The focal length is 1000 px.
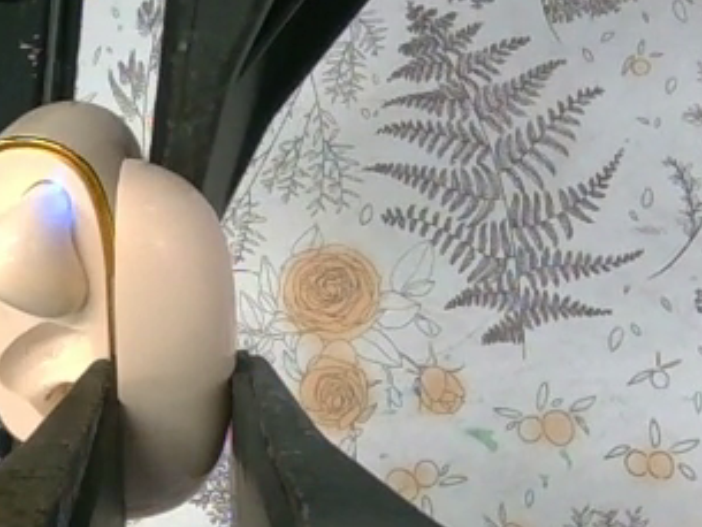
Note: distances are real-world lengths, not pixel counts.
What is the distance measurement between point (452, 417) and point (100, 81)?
0.21 meters

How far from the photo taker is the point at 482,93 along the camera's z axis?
1.419 ft

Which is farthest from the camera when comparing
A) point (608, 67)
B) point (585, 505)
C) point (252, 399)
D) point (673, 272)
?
point (608, 67)

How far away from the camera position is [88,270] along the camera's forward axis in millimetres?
134

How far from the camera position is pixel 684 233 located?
410 millimetres

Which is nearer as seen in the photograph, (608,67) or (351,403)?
(351,403)

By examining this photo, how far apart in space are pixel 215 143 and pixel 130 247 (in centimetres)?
2.3

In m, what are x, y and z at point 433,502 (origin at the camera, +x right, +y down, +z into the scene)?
(0.029, 0.088, 0.375)

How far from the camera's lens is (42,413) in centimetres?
14.8

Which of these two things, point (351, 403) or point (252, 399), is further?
point (351, 403)

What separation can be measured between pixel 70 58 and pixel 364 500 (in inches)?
15.45

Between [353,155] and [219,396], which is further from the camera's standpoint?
[353,155]

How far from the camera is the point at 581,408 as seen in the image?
1.270 ft

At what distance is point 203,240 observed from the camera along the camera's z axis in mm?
128

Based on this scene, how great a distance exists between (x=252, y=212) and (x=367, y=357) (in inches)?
3.05

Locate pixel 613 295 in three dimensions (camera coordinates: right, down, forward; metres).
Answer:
(0.098, 0.012, 0.402)

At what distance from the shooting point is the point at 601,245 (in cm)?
40.9

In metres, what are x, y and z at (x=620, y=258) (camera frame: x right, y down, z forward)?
(0.101, -0.002, 0.407)

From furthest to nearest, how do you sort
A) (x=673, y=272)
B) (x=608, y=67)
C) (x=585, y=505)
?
(x=608, y=67), (x=673, y=272), (x=585, y=505)

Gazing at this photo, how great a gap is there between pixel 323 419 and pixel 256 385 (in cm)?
26.2

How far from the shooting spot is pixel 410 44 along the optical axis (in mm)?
441

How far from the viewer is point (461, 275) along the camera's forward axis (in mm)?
405

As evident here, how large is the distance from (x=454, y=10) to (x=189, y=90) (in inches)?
13.11
